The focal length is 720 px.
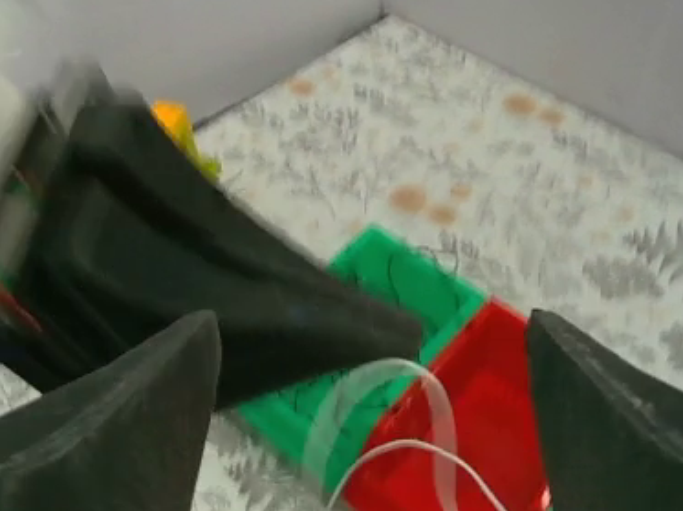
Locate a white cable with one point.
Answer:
(445, 456)

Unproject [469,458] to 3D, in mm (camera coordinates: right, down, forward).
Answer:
(99, 155, 551)

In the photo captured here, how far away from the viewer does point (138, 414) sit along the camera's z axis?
100 mm

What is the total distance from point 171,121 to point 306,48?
32.3cm

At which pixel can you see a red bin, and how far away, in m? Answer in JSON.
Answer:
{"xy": [506, 394], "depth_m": 0.583}

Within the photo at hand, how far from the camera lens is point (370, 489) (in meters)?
0.496

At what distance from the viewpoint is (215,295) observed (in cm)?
19.9

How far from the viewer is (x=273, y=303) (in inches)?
8.20

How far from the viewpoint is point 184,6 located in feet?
2.546

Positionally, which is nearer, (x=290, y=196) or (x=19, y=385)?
(x=19, y=385)

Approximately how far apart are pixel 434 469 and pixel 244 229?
0.386 metres

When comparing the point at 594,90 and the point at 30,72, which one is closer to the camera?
the point at 30,72

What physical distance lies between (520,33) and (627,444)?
79.7 cm

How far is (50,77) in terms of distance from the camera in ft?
2.385

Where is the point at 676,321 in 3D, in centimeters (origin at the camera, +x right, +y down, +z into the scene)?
(29.7, 5.8, 62.3)

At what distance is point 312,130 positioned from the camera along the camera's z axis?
81.1 centimetres

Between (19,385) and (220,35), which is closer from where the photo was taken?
(19,385)

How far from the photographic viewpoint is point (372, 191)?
745 millimetres

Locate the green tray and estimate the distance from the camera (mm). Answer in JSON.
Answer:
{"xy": [405, 257], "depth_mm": 584}

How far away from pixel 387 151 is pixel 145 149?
60.7cm
